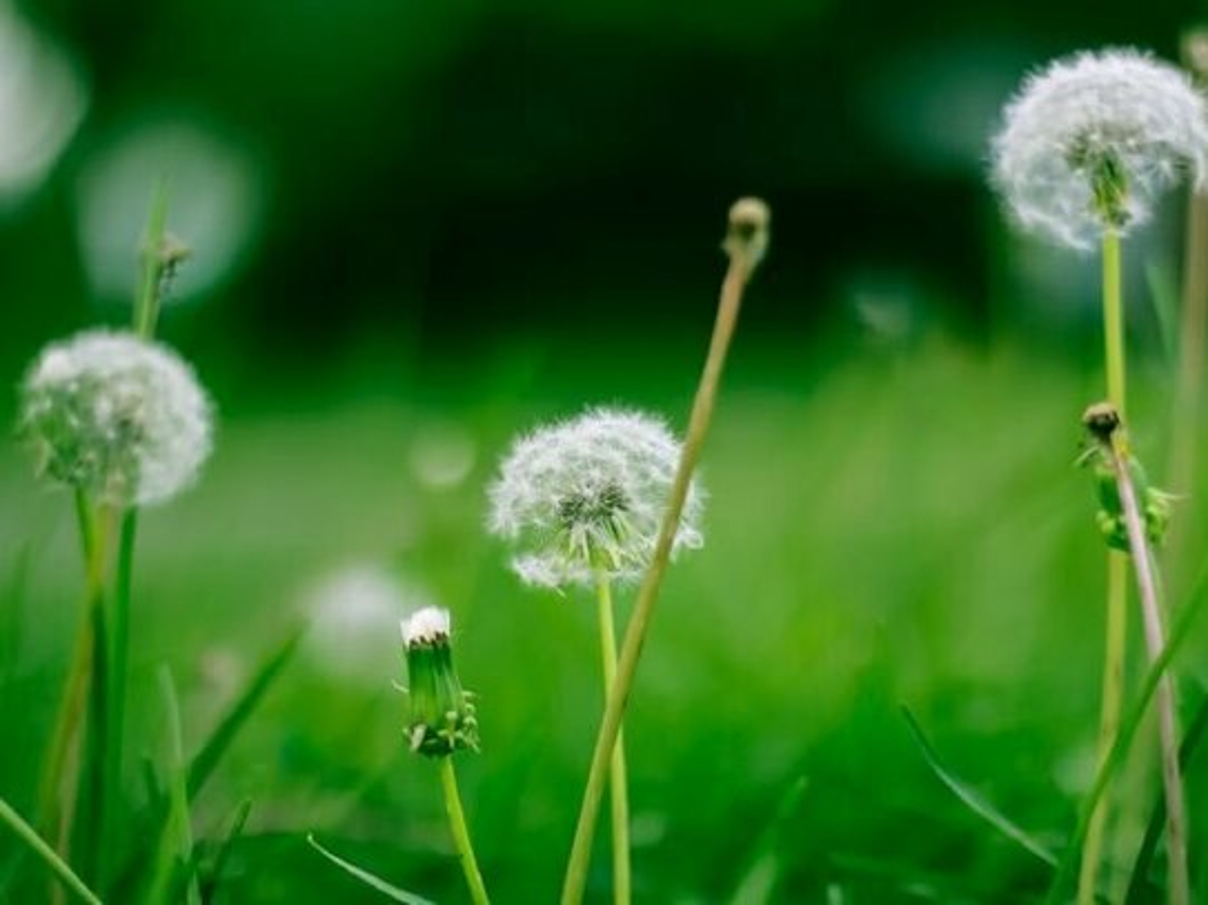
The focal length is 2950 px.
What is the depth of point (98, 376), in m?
0.681
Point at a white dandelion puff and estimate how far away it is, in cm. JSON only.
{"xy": [590, 499], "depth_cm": 61.5}
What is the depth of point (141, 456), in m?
0.679
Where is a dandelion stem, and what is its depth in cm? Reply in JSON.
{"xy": [74, 694], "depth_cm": 65.9}
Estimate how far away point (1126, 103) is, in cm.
63.4
